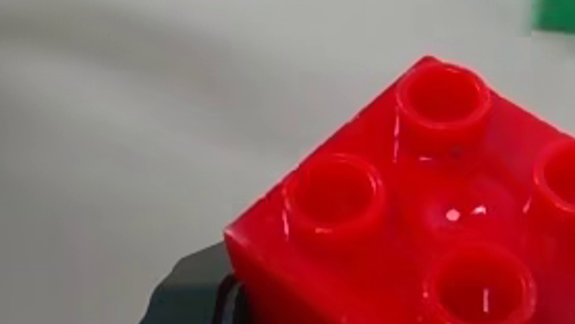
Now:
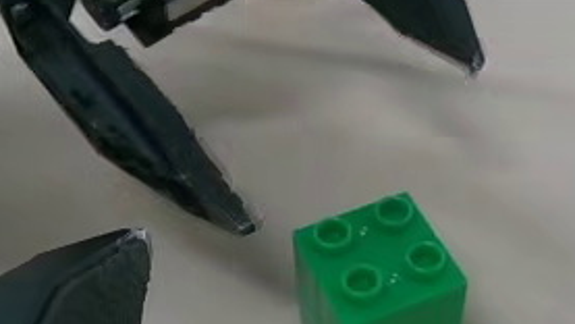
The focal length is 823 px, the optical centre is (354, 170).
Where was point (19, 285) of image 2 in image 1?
on the gripper
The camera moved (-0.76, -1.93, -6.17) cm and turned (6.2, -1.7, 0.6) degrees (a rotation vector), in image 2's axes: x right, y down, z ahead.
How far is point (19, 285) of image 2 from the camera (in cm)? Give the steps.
In image 1: it moves with the camera, so can't triangulate
Depth by eye ≈ 7.8 cm
